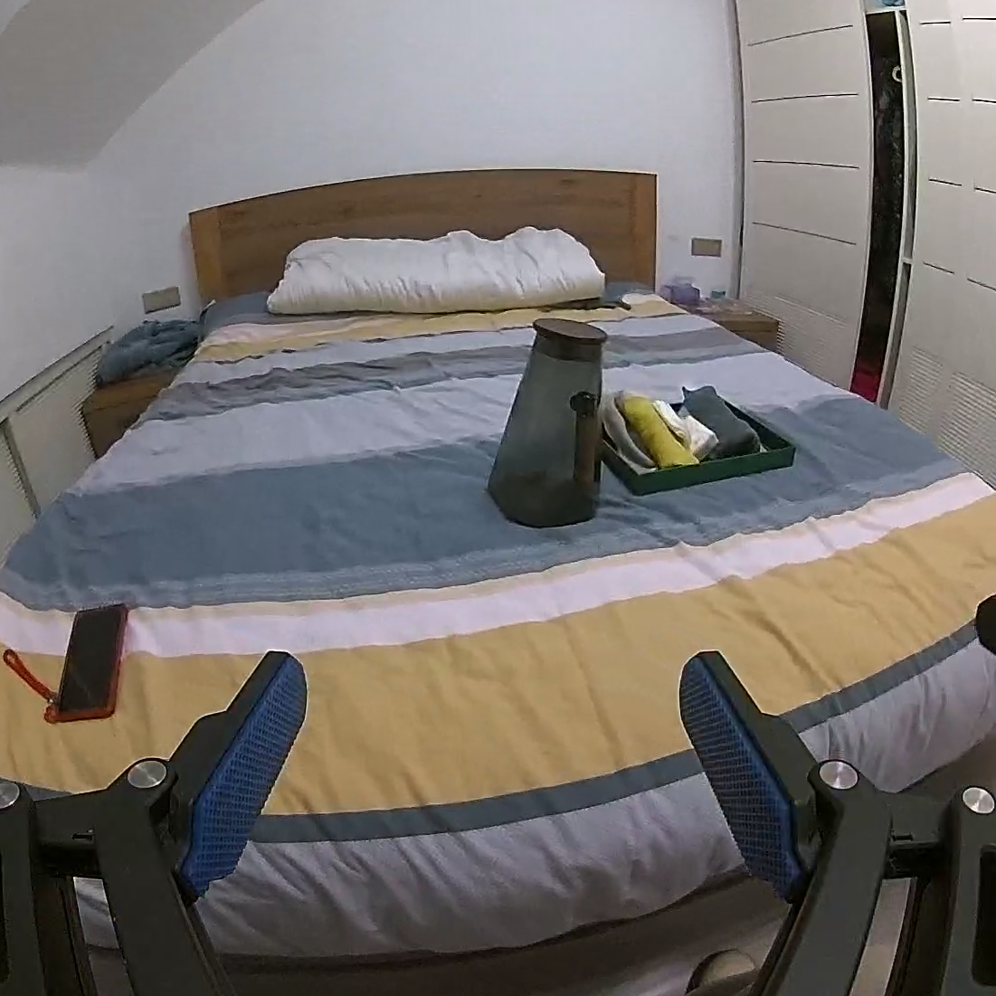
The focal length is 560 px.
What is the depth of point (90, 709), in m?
0.419
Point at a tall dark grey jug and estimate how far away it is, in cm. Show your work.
Location: (546, 463)
Endpoints: (541, 527), (553, 318)
Size in pixels = √((553 - 541)² + (527 - 318)²) = 209 px
Actual size ≈ 23.6 cm
Distance from the camera = focal length × actual size / size in pixels = 560 × 23.6 / 209 = 63.2 cm
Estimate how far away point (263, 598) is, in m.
0.554
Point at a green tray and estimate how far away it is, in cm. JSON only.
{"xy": [773, 455], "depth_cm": 73.4}
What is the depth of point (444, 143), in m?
1.485
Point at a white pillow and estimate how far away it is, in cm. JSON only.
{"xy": [536, 267], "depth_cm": 132.6}
